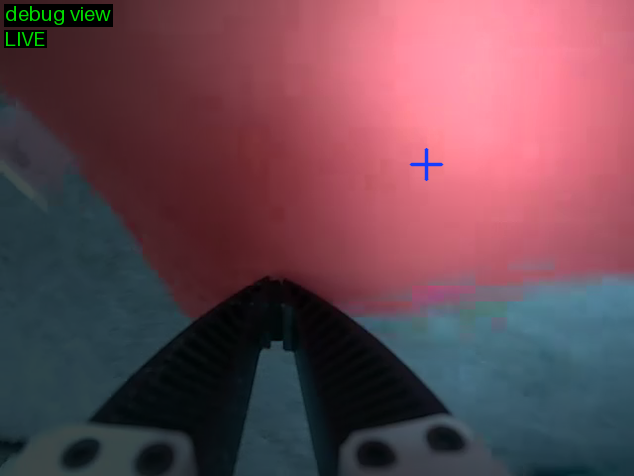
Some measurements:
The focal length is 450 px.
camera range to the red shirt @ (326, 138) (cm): 11
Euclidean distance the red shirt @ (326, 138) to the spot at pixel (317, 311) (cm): 4
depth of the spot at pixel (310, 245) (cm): 13
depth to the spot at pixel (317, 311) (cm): 12
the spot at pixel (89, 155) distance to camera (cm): 12
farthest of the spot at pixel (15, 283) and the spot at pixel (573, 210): spot at pixel (15, 283)
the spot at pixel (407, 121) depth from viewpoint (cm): 11
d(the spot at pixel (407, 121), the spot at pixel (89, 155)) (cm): 8
